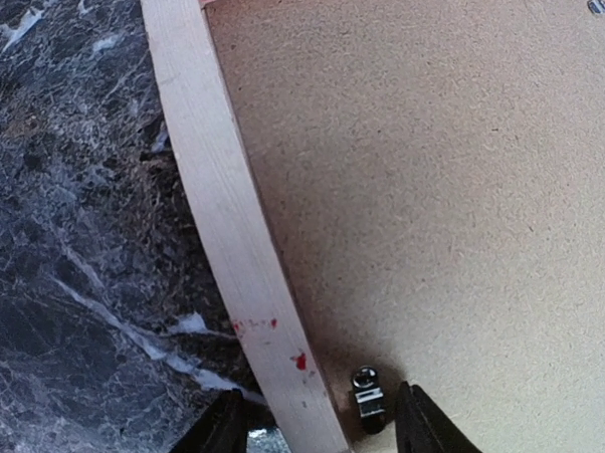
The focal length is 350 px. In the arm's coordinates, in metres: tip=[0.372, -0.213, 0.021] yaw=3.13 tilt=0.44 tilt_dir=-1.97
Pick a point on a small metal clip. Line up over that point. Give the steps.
Small metal clip: pixel (367, 391)
Spot straight below the gripper: (321, 405)
Gap right in the picture ≈ 0.013 m
Gap up in the picture ≈ 0.004 m
Picture right, in the arm's axes = (cos(yaw), sin(yaw)) = (cos(3.13), sin(3.13)) = (-1.000, 0.012)
Picture up, in the arm's axes = (-sin(yaw), cos(yaw)) = (-0.012, -1.000)
Move = gap right * picture right + gap up * picture up = 0.013 * (-1.000, 0.012) + 0.004 * (-0.012, -1.000) = (-0.013, -0.004) m
Target = tip + move = (0.372, -0.213) + (-0.013, -0.004) = (0.359, -0.217) m
Length of the move = sqrt((-0.013)^2 + (-0.004)^2) = 0.014 m
Already lined up (within 0.02 m)? 0.014 < 0.02, so yes
